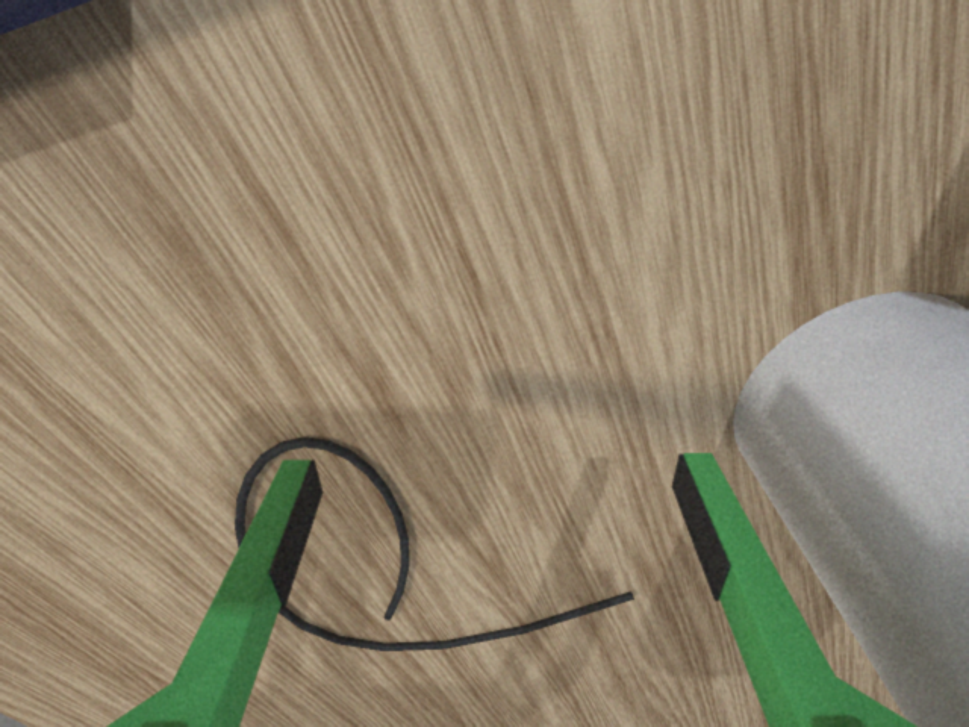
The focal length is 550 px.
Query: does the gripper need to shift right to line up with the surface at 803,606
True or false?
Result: True.
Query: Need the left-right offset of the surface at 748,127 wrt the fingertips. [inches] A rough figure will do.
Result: 2 to the right
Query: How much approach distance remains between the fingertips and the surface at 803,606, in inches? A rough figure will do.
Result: 2
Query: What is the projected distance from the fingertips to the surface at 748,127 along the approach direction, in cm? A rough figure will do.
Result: 4
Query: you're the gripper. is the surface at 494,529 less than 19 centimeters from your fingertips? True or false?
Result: True.
